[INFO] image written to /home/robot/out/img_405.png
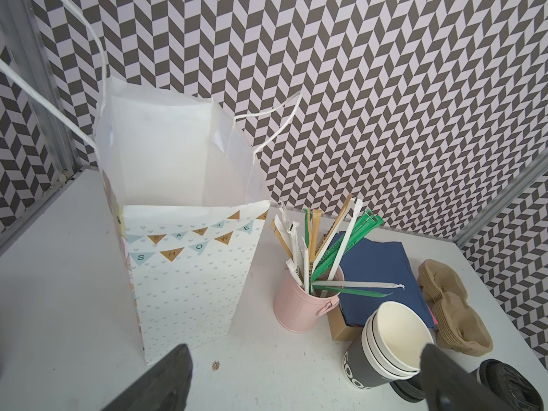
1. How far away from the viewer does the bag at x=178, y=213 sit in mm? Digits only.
177
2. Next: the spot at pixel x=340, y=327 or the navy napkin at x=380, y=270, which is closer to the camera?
spot at pixel x=340, y=327
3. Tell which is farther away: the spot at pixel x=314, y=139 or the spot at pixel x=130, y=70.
spot at pixel x=314, y=139
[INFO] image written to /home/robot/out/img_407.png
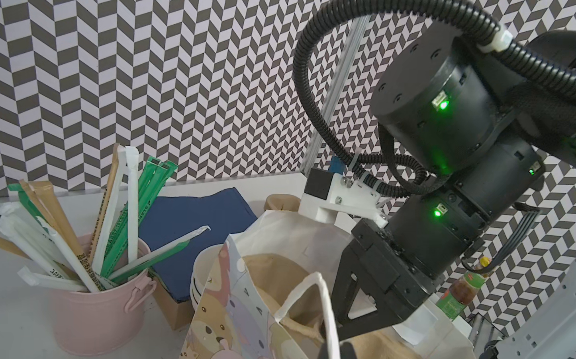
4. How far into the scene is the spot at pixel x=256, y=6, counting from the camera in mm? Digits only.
646
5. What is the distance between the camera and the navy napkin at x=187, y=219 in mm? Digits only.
527
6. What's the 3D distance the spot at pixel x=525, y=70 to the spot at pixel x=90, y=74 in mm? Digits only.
612
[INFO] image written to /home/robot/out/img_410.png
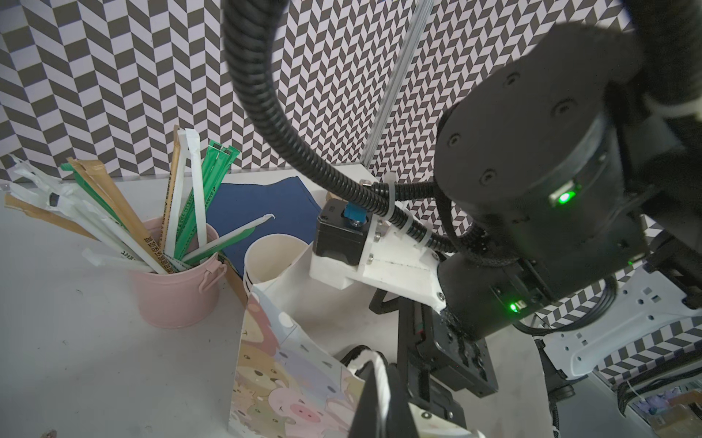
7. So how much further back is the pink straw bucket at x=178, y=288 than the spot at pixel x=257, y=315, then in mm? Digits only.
175
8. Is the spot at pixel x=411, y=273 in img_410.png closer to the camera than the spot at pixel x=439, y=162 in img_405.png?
Yes
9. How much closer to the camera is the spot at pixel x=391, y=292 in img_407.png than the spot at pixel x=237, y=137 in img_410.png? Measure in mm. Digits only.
422
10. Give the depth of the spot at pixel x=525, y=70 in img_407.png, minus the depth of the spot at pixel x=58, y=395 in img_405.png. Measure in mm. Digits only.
-159
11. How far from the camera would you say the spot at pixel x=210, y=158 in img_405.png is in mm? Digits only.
371
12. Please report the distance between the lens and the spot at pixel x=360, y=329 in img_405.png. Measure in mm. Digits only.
372
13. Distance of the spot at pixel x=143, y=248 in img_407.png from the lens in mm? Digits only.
379
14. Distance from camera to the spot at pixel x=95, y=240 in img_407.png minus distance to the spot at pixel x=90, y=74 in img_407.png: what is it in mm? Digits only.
-192
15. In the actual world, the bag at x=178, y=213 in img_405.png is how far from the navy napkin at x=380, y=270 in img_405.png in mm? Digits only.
452
